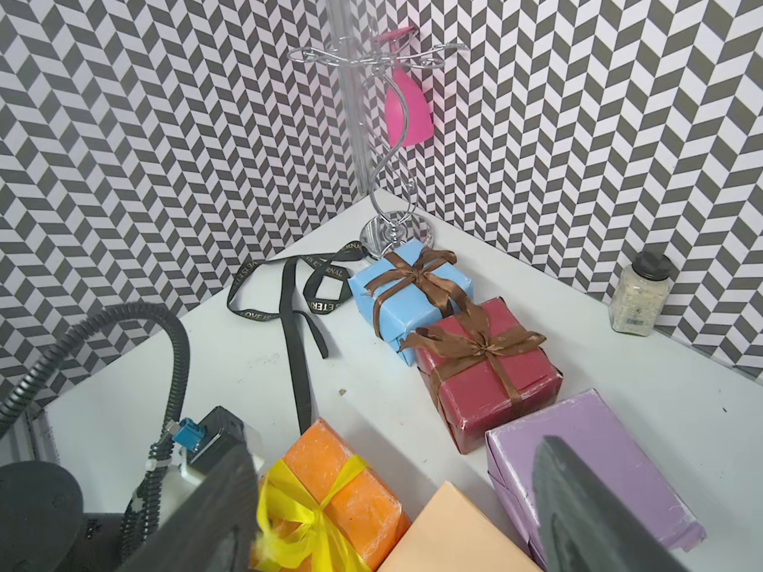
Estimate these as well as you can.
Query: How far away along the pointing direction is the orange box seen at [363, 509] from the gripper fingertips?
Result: The orange box seen at [363, 509]: 6.4 inches.
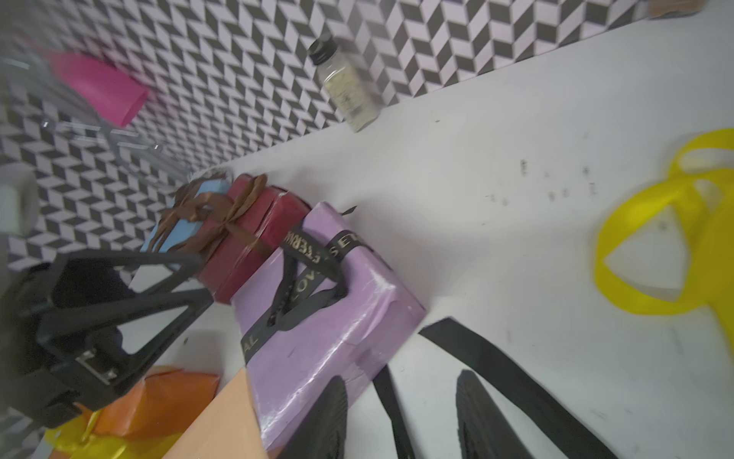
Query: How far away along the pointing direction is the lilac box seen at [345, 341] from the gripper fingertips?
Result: The lilac box seen at [345, 341]: 2.7 inches.
